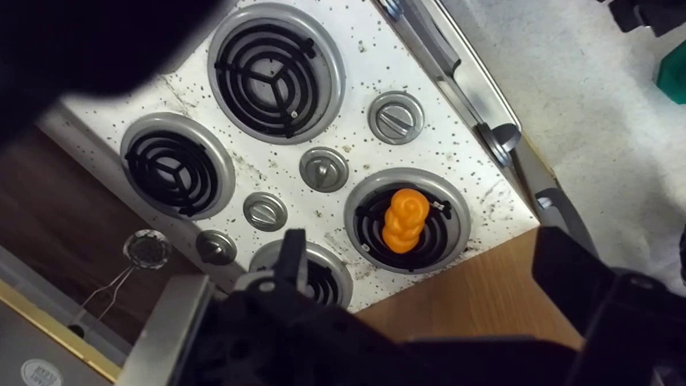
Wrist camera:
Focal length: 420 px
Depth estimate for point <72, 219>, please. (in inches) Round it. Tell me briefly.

Somewhere near 19 inches.

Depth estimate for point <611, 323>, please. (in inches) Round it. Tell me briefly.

Somewhere near 4 inches.

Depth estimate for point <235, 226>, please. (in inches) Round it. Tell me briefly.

Somewhere near 20 inches.

